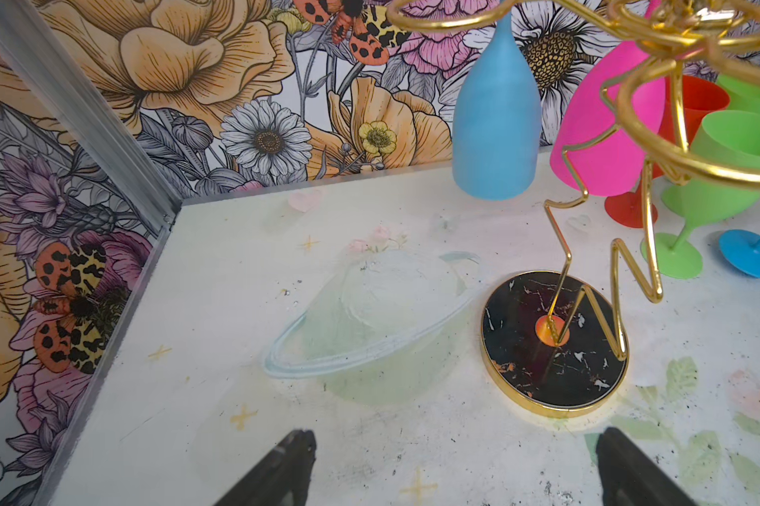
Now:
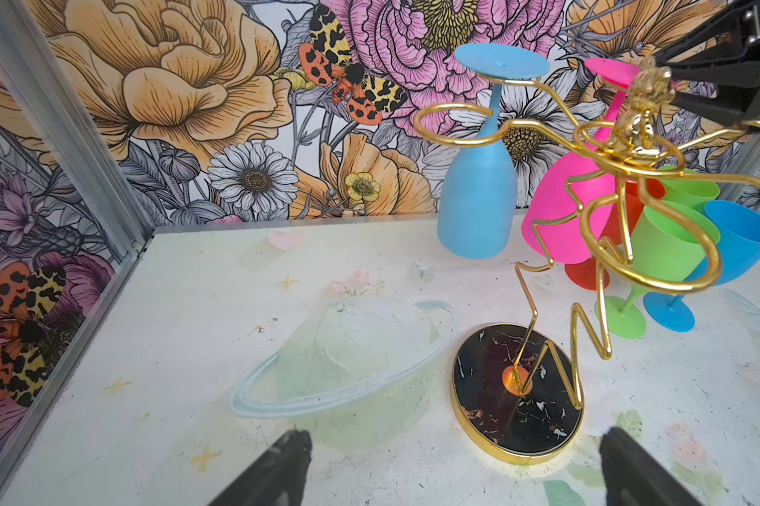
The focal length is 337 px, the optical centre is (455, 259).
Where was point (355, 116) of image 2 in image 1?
[360, 57]
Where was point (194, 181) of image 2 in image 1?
[209, 148]
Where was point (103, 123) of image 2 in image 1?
[111, 96]
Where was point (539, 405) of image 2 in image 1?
[578, 355]
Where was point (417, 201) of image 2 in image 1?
[437, 148]
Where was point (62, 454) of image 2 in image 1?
[118, 416]
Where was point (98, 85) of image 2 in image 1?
[97, 55]
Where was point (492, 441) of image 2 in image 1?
[526, 395]
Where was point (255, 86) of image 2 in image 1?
[250, 35]
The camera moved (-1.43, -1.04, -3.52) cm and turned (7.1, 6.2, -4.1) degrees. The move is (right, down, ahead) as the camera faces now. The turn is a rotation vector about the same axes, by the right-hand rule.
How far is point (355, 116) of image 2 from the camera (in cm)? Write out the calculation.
Same point in image 1: (360, 57)
Lens distortion: small, but non-square pixels can throw off triangulation
Depth by eye: about 52.4 cm
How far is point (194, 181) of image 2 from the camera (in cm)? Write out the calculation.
Same point in image 1: (209, 148)
Lens distortion: small, but non-square pixels can throw off triangulation
Depth by eye: about 52.9 cm
